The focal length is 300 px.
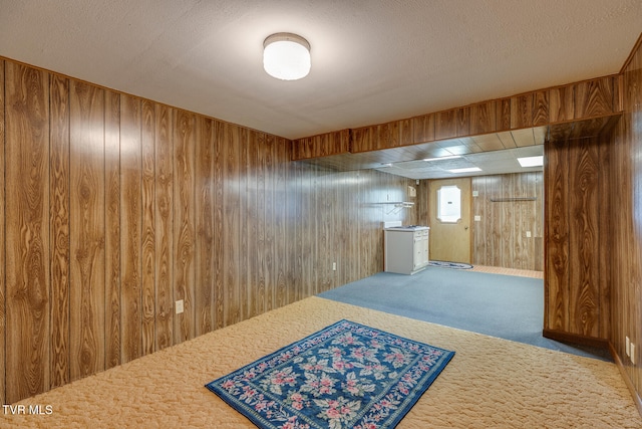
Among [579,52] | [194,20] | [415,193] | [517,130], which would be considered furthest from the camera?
[415,193]

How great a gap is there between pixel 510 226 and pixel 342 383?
5925 mm

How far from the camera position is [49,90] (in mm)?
2066

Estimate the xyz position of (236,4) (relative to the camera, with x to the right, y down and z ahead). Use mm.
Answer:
(-390, -964, 1379)

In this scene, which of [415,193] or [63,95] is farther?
[415,193]

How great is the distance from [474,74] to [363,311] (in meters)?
2.74

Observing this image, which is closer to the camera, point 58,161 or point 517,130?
point 58,161

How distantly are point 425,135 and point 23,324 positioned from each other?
3.46 metres

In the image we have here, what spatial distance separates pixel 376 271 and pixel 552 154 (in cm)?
371

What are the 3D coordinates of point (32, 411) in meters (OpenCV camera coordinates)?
(-1.77, 1.21, 1.84)

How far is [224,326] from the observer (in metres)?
3.18

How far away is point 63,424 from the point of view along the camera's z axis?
67.9 inches

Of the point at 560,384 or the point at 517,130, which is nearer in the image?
the point at 560,384

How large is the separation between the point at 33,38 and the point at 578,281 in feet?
14.6

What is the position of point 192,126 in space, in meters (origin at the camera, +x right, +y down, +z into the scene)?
(-1.25, -0.85, 2.90)

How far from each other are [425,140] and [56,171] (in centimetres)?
303

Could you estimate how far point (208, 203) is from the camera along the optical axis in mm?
3033

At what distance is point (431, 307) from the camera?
378 centimetres

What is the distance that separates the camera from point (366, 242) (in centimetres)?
573

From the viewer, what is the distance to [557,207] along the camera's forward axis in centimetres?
290

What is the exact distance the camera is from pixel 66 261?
2.14 m

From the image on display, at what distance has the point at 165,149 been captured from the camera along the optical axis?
270 centimetres

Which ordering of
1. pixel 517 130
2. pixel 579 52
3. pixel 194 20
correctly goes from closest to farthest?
pixel 194 20 → pixel 579 52 → pixel 517 130
